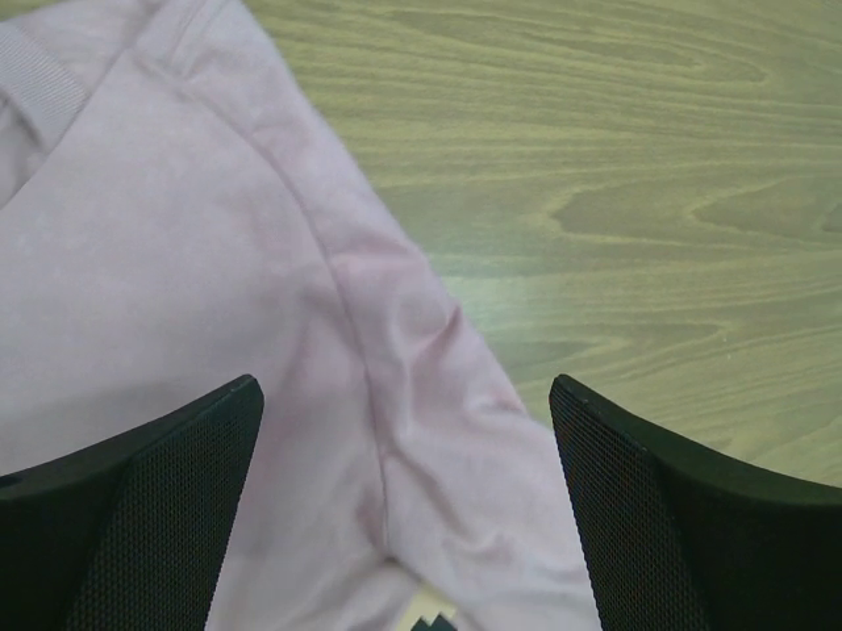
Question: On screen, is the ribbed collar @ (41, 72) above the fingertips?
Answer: Yes.

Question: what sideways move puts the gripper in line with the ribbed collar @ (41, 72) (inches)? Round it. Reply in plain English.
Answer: The side offset from the fingertips to the ribbed collar @ (41, 72) works out to 5 in left.

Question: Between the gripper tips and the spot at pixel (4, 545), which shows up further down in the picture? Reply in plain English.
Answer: In the picture, the spot at pixel (4, 545) appears further down.

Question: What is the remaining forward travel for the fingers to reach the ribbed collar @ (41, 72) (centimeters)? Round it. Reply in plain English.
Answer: The forward distance from the fingertips along the tool axis to the ribbed collar @ (41, 72) is 10 cm.

